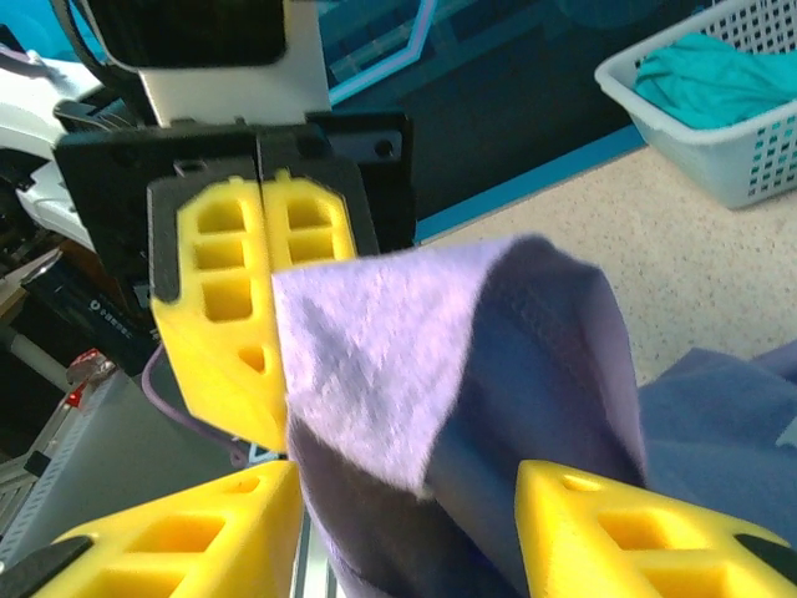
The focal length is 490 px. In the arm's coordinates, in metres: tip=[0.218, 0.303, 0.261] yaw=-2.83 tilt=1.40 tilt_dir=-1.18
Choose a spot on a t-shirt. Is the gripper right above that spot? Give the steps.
T-shirt: pixel (424, 361)
Where the gripper would land: (407, 485)
Offset right in the picture: about 0.013 m
Offset up in the picture: about 0.006 m
Picture right, in the arm's axes = (cos(yaw), sin(yaw)) = (cos(-2.83), sin(-2.83)) = (-0.952, -0.307)
Picture up, in the arm's axes = (-sin(yaw), cos(yaw)) = (0.307, -0.952)
Move = offset right * picture right + offset up * picture up = 0.013 * (-0.952, -0.307) + 0.006 * (0.307, -0.952) = (-0.011, -0.010) m
New position = tip + move = (0.218, 0.303) + (-0.011, -0.010) = (0.207, 0.293) m
Length of the move = sqrt((-0.011)^2 + (-0.010)^2) = 0.015 m
Lined up (within 0.02 m)? 0.015 < 0.02, so yes
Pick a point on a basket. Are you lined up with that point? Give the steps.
Basket: pixel (735, 137)
Where the gripper would land: (407, 485)
Offset right in the picture: about 0.213 m
Offset up in the picture: about 0.314 m
Picture right, in the arm's axes = (cos(yaw), sin(yaw)) = (cos(-2.83), sin(-2.83)) = (-0.952, -0.307)
Picture up, in the arm's axes = (-sin(yaw), cos(yaw)) = (0.307, -0.952)
Move = offset right * picture right + offset up * picture up = 0.213 * (-0.952, -0.307) + 0.314 * (0.307, -0.952) = (-0.106, -0.364) m
New position = tip + move = (0.218, 0.303) + (-0.106, -0.364) = (0.112, -0.061) m
Length of the move = sqrt((-0.106)^2 + (-0.364)^2) = 0.379 m
Lined up (within 0.02 m)? 0.379 >= 0.02, so no
